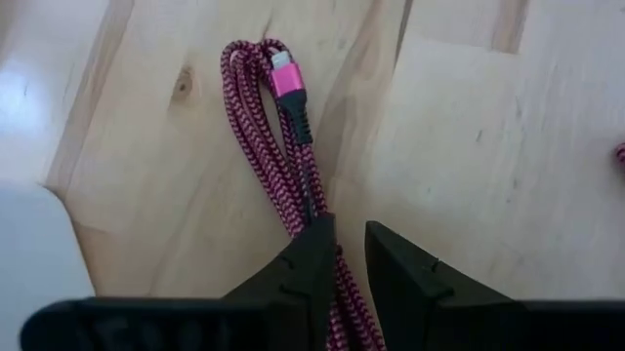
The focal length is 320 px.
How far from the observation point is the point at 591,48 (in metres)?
0.117

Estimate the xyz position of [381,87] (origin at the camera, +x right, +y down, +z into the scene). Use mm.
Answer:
(26, -36, 123)

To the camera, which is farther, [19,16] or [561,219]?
[19,16]

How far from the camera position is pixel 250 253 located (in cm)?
12.2

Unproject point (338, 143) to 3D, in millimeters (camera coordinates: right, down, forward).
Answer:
(9, -13, 123)

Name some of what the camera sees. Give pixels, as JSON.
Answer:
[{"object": "bundled pink USB cable", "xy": [284, 146]}]

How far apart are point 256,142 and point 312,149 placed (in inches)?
0.83

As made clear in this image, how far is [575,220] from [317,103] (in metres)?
0.103

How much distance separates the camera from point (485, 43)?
0.121m

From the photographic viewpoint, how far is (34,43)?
142 mm

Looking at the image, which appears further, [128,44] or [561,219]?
[128,44]

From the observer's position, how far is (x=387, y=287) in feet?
0.267

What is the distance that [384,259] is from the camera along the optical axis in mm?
83

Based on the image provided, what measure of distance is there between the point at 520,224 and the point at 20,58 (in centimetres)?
22.1

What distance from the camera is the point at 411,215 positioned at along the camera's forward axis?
0.117 m

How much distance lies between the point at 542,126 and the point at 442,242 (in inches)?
2.23

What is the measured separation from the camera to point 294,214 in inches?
4.51

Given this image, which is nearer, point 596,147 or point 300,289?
point 300,289
